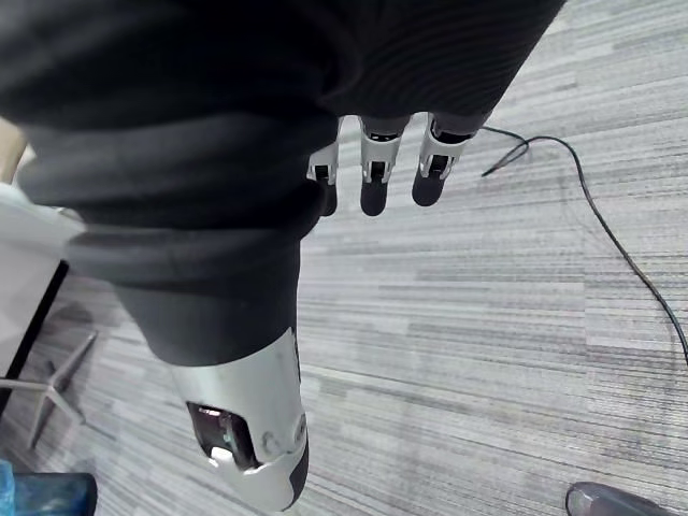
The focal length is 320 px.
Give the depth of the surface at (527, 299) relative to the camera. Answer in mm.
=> I'd estimate 599 millimetres.
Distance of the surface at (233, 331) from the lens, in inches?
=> Depth: 2.4 inches.
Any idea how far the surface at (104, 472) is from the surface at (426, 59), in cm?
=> About 131.5 centimetres apart.
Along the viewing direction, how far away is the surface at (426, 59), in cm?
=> I'd estimate 5.8 centimetres.
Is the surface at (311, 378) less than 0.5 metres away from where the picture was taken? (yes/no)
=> no
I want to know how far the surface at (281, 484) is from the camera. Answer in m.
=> 0.087 metres from the camera.
